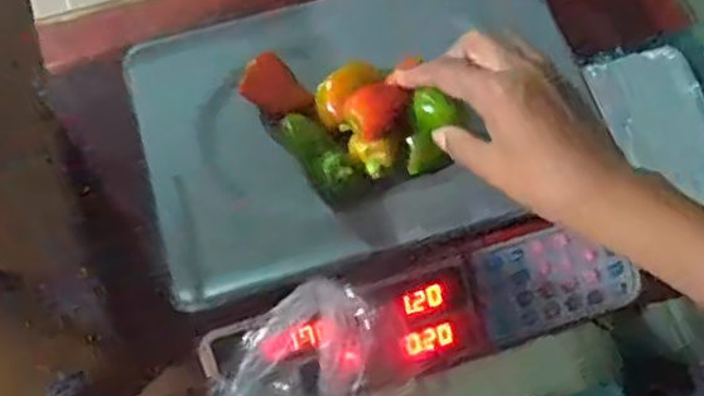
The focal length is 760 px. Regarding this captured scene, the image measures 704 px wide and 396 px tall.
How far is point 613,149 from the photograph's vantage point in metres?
0.409

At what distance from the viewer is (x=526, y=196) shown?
416 millimetres

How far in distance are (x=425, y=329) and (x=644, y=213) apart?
0.232 m

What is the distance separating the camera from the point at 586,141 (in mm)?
405

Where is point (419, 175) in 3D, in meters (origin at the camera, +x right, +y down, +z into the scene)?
(0.050, -0.016, 0.556)

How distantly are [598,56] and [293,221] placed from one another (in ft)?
1.182

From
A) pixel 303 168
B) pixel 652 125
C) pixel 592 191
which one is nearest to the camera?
pixel 592 191

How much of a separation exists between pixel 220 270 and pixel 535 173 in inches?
9.87

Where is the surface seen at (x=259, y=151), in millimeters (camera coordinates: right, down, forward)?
(-70, -35, 574)

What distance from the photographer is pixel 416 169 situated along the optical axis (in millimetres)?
555

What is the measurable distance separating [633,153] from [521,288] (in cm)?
20.3

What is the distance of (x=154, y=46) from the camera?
63.1 centimetres

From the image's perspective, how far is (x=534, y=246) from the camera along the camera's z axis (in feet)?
1.864

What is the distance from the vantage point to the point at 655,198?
39.6cm

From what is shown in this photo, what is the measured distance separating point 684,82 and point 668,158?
0.249ft

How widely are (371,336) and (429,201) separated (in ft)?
0.366

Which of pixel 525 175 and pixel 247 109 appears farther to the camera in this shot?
pixel 247 109

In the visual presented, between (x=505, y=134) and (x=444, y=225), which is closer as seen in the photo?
(x=505, y=134)

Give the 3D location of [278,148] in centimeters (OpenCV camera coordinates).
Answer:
(-5.5, -3.8, 57.4)

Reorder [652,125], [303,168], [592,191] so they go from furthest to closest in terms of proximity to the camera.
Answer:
1. [652,125]
2. [303,168]
3. [592,191]

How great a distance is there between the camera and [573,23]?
0.725 metres

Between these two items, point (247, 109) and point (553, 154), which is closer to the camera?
point (553, 154)

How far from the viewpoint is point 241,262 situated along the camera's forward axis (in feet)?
1.818
